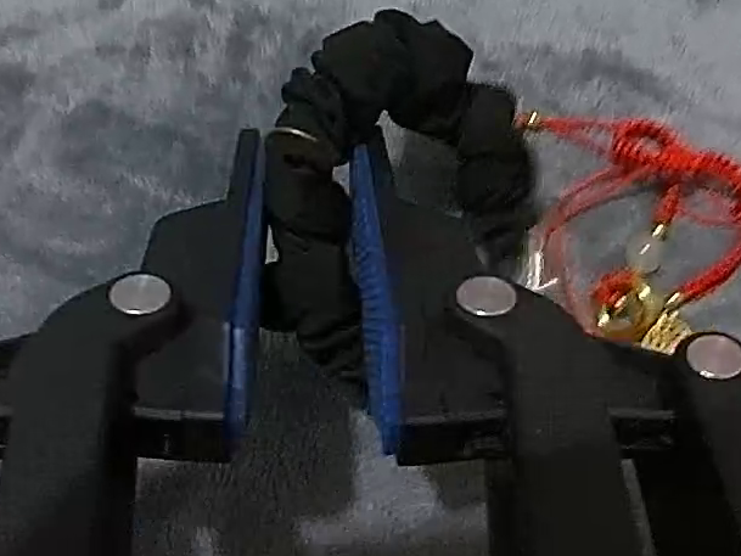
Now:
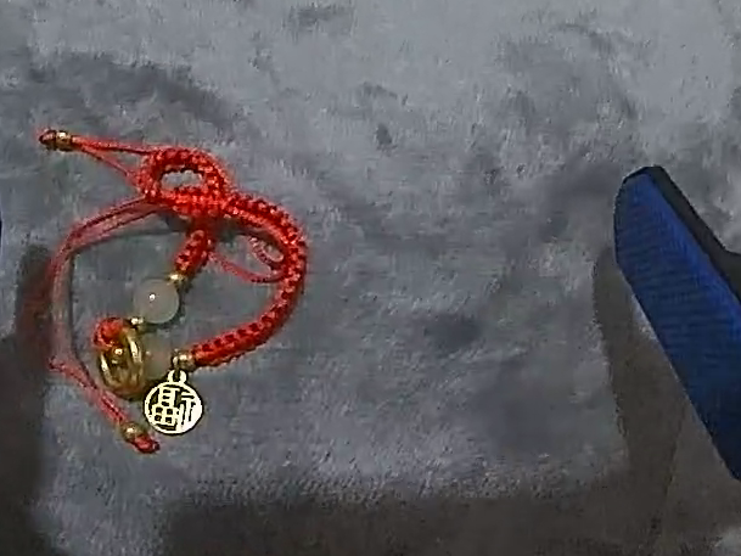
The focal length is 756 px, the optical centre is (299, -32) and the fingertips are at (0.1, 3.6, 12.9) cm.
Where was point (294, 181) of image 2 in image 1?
[731, 139]
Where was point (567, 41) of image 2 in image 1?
out of view
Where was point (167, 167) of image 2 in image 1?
[630, 137]
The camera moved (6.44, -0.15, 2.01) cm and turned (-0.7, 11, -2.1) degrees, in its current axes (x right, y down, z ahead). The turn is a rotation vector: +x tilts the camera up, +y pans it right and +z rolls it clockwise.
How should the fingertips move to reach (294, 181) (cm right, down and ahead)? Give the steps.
In image 1: (731, 139)
Lens distortion: too large to triangulate
Depth by eye ~ 13.8 cm
Right of the camera = (x - centre x) * depth / focal length = (294 - 299) * 13.8 / 756 = -0.1 cm
Down from the camera = (y - centre y) * depth / focal length = (181 - (-32)) * 13.8 / 756 = 3.9 cm
From the fingertips = (right, down, depth) - fingertips = (-0.1, 3.9, 13.8) - (0.1, 3.6, 12.9) = (-0.2, 0.3, 0.9) cm
Between the fingers? maybe
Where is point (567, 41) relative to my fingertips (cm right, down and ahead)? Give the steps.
In image 1: out of view, so can't triangulate
Depth by eye ~ 16.2 cm
Right of the camera ~ 6.0 cm
Down from the camera ~ 1.7 cm
From the fingertips = (right, down, depth) - fingertips = (6.0, 1.7, 16.2) - (0.1, 3.6, 12.9) = (5.9, -1.9, 3.3) cm
Between the fingers? no
